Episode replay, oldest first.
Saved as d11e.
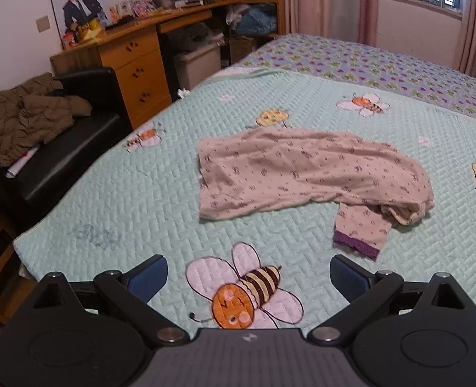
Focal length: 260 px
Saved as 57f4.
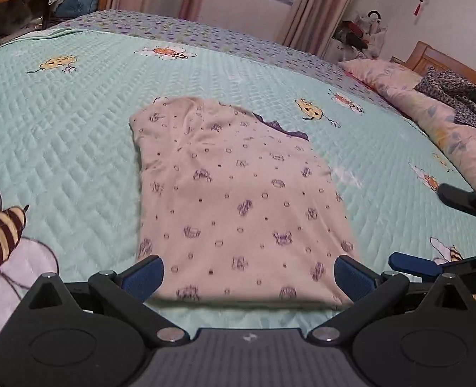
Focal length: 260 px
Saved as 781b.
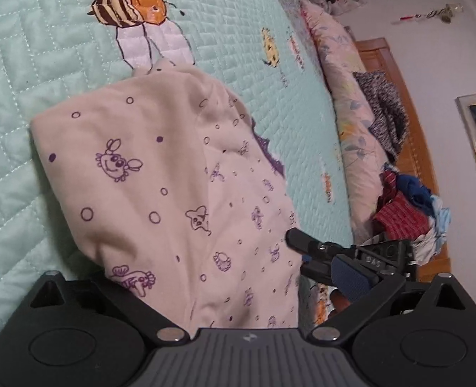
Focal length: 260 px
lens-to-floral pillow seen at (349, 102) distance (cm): 114.5
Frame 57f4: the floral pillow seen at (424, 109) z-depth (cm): 102.7
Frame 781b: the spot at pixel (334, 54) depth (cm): 125.0
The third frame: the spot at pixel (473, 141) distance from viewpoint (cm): 134.2
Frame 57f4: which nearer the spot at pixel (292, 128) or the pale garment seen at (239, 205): pale garment seen at (239, 205)
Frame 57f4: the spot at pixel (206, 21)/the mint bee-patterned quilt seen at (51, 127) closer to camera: mint bee-patterned quilt seen at (51, 127)
